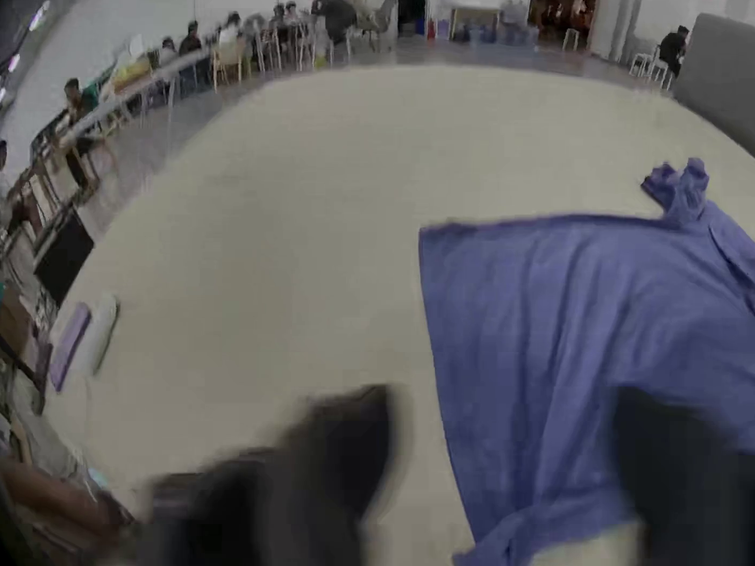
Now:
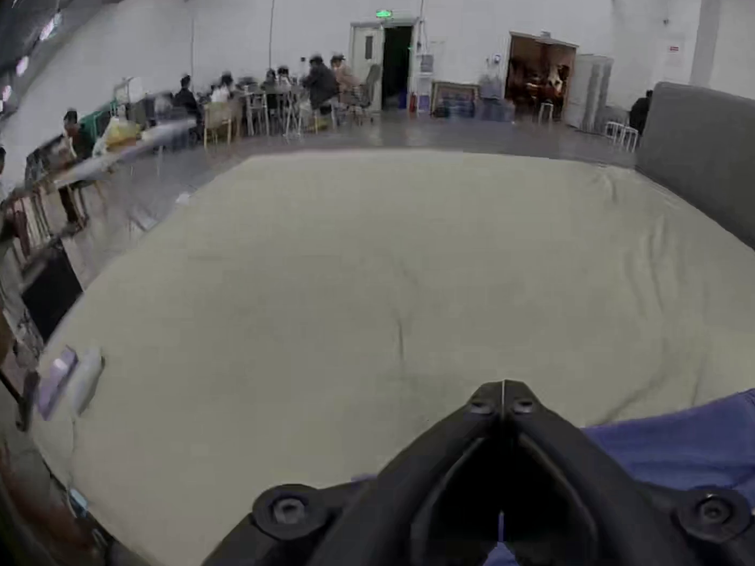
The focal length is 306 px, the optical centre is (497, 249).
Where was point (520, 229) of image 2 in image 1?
[568, 140]
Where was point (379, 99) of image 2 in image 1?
[395, 25]
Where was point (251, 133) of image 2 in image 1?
[263, 69]
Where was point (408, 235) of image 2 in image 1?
[452, 141]
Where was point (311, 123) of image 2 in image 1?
[325, 54]
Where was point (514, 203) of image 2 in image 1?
[558, 116]
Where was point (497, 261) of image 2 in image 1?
[549, 168]
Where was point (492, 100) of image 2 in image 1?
[514, 26]
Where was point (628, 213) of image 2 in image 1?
[672, 137]
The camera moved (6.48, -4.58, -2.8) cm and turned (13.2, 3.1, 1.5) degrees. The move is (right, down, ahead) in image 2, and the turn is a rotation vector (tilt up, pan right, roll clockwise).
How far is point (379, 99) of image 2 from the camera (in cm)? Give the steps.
In image 1: (395, 25)
Lens distortion: too large to triangulate
Depth: about 600.0 cm
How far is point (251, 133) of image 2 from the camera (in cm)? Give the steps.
In image 1: (263, 69)
Lens distortion: too large to triangulate
Depth: about 376.6 cm
